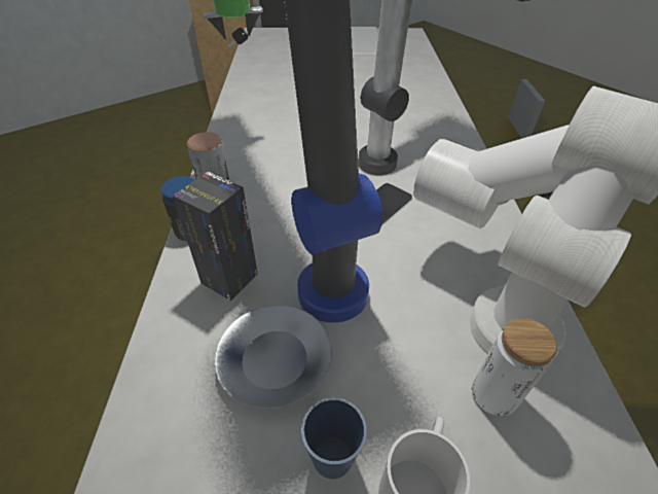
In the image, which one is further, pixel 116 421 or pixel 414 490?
pixel 116 421

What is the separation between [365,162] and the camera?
977 mm

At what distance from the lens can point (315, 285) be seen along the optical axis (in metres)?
0.689

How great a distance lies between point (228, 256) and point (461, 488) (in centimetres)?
44.7

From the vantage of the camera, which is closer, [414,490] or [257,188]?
[414,490]

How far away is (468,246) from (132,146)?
6.945ft

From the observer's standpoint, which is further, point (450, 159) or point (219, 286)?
point (219, 286)

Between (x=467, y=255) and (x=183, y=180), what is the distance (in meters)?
0.564

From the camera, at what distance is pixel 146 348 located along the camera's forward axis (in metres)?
0.655

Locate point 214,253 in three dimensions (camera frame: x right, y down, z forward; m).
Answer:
(-0.179, 0.010, 0.646)

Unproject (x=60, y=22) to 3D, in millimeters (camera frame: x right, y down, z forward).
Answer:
(-1478, -1235, 2270)

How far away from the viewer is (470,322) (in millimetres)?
690

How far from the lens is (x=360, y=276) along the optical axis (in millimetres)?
721

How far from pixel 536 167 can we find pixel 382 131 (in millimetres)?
438

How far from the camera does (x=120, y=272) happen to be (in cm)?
166.5

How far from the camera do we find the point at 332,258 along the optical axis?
617 millimetres

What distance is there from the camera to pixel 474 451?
1.810 feet
